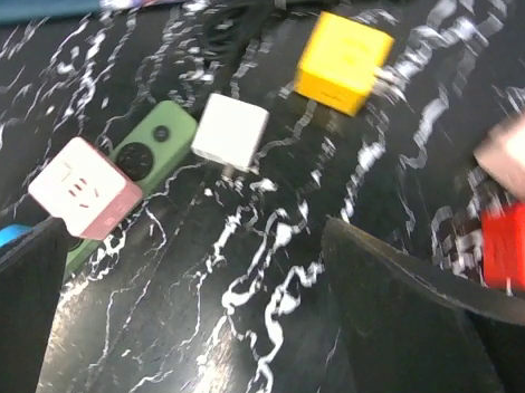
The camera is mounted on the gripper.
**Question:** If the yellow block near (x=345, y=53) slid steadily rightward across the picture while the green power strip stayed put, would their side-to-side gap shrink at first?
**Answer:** no

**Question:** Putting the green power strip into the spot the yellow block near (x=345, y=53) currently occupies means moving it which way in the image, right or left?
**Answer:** right

